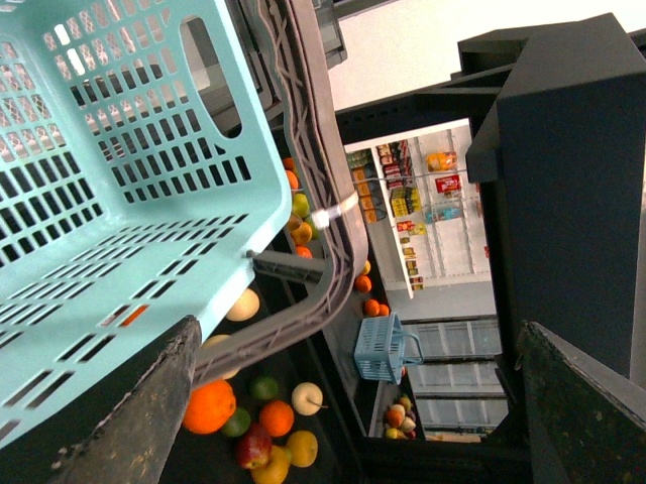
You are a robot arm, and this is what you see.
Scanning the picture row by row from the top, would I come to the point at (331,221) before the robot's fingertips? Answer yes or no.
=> Yes.
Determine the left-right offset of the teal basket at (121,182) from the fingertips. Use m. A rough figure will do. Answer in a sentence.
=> Seen from the wrist camera, the teal basket at (121,182) is offset from the fingertips by 0.22 m to the left.
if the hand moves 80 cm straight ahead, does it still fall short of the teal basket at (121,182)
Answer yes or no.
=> No.
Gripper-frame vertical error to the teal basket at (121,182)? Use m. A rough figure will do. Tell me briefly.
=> Go 0.08 m down.
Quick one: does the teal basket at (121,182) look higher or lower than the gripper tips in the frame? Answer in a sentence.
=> In the frame, the teal basket at (121,182) appears higher than the gripper tips.
